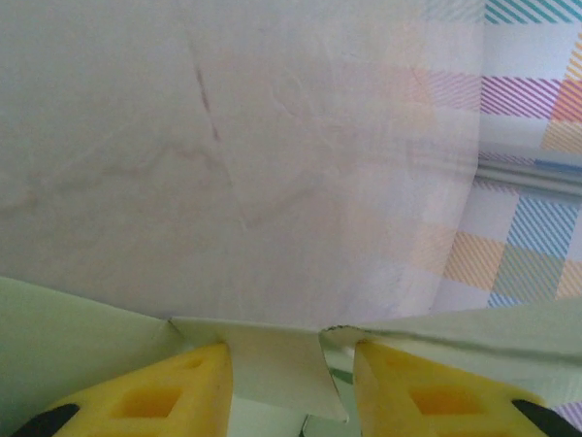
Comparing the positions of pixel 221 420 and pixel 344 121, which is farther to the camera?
pixel 344 121

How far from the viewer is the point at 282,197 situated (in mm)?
125

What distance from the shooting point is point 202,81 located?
8.3 cm

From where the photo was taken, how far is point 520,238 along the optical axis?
636 mm

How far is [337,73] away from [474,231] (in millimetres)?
619

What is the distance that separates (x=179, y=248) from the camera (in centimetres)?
9.1

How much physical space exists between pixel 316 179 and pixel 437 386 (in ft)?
0.286

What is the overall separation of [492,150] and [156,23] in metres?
0.663

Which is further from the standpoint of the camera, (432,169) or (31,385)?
(432,169)

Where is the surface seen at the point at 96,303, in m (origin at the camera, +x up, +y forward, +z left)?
(-0.017, 0.075, 0.038)

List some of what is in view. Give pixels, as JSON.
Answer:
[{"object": "box", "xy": [275, 367]}]

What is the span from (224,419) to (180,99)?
69 millimetres

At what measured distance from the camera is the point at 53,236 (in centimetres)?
6.4

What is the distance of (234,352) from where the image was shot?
96 millimetres

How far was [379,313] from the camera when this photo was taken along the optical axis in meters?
0.297

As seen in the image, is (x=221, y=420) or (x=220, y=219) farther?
(x=220, y=219)

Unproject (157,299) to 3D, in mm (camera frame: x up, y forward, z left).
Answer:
(-19, 89, 31)

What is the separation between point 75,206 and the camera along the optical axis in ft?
0.216
